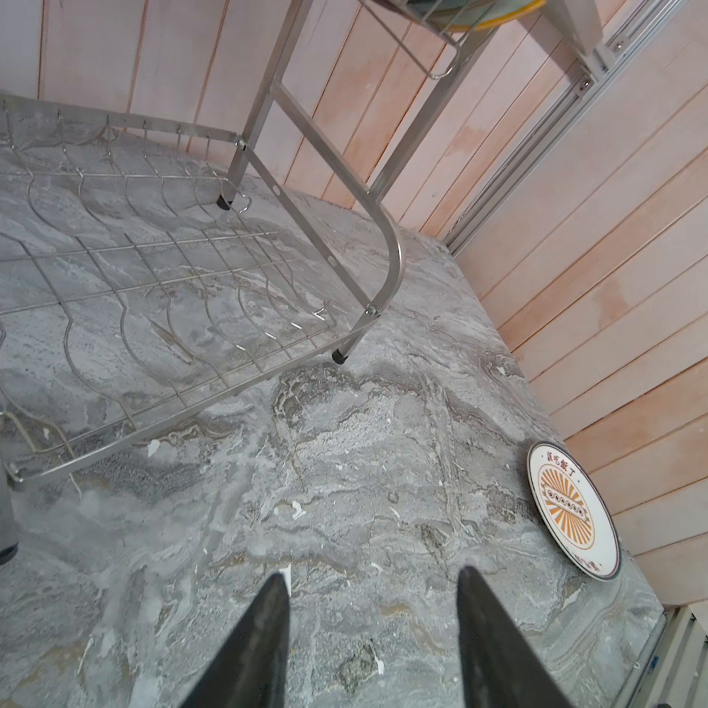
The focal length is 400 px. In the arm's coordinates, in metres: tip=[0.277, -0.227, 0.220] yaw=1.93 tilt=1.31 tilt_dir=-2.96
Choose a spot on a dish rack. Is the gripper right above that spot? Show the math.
Dish rack: pixel (91, 296)
Where the gripper would land: (169, 700)
Error right in the picture ≈ -0.142 m
Error up in the picture ≈ 0.227 m
Picture right, in the arm's axes = (cos(yaw), sin(yaw)) = (cos(1.93), sin(1.93)) = (-0.352, 0.936)
Picture up, in the arm's axes = (-sin(yaw), cos(yaw)) = (-0.936, -0.352)
Move = error right × picture right + error up × picture up = -0.142 × (-0.352, 0.936) + 0.227 × (-0.936, -0.352) = (-0.162, -0.213) m
Target = tip + move = (0.277, -0.227) + (-0.162, -0.213) = (0.115, -0.440) m
Distance to move = √((-0.162)² + (-0.213)²) = 0.268 m
Lined up (within 0.02 m)? 0.268 ≥ 0.02, so no
